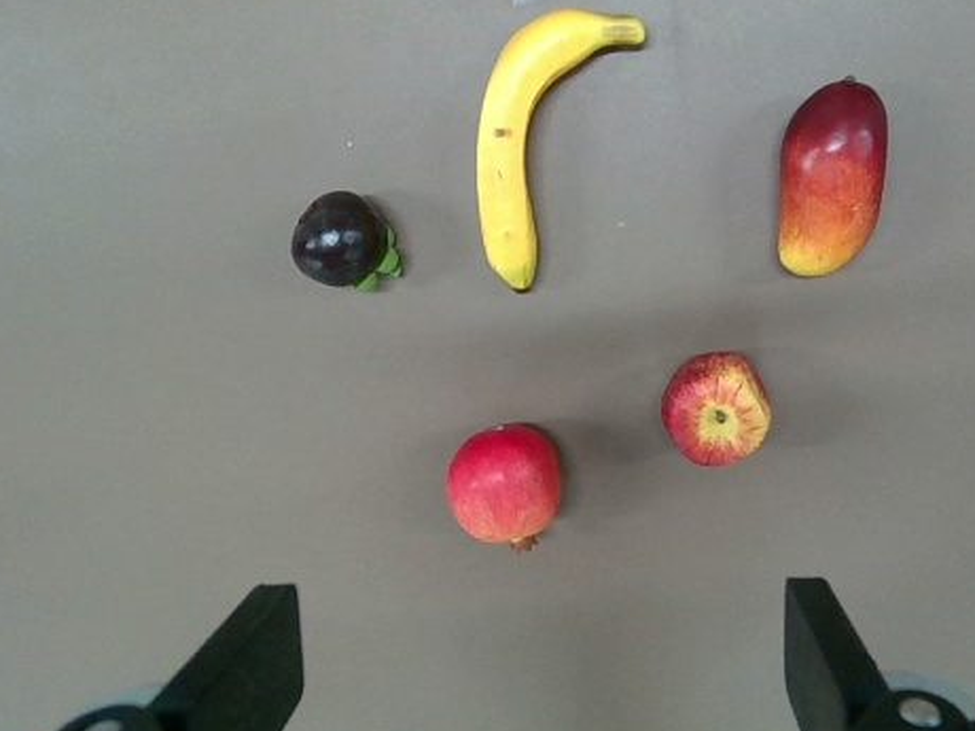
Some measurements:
Poking the small plain red fruit at <505, 469> so it drifts toward the apple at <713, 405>: right or left side, as the camera sees it?
A. right B. left
B.
If the apple tows the banana behind it, which way is the pair heading in the image, left or right?
A. left B. right
B.
